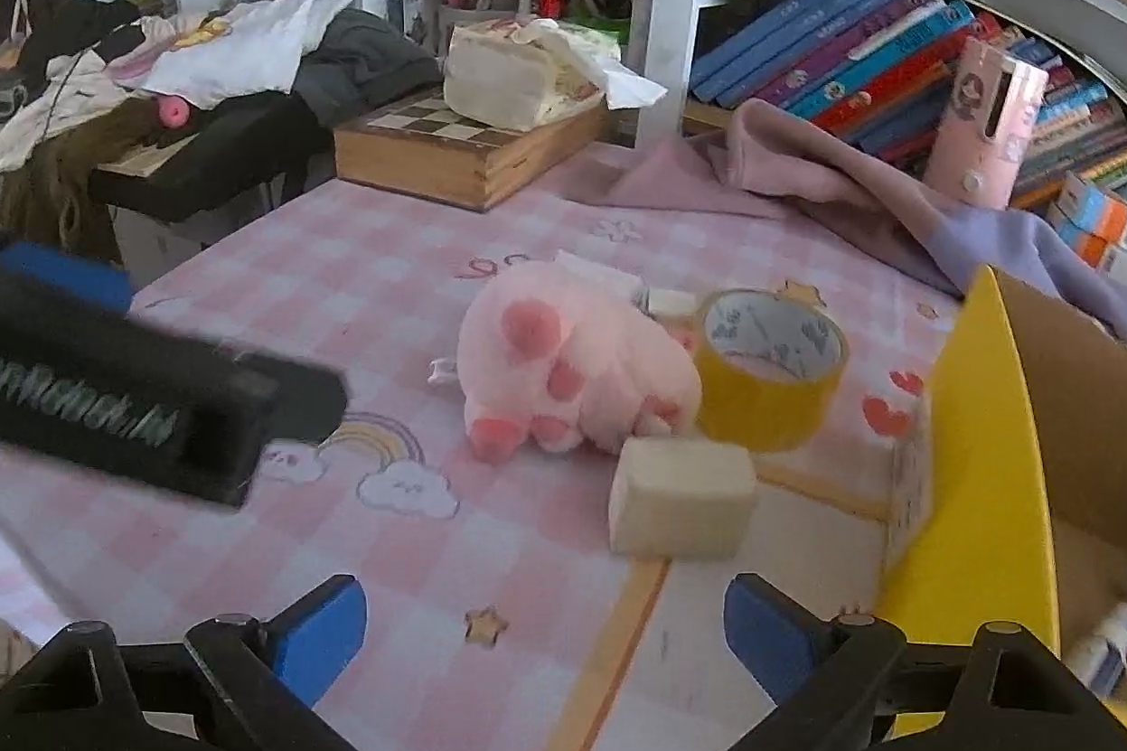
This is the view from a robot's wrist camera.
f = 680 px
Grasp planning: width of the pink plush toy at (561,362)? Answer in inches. 2.8 in
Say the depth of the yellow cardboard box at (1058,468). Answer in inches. 11.0 in
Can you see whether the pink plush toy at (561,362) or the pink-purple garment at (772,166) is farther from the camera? The pink-purple garment
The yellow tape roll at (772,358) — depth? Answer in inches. 14.5 in
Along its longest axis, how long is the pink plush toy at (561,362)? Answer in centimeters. 10.0 cm
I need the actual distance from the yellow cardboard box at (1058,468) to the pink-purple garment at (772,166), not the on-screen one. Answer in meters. 0.312 m
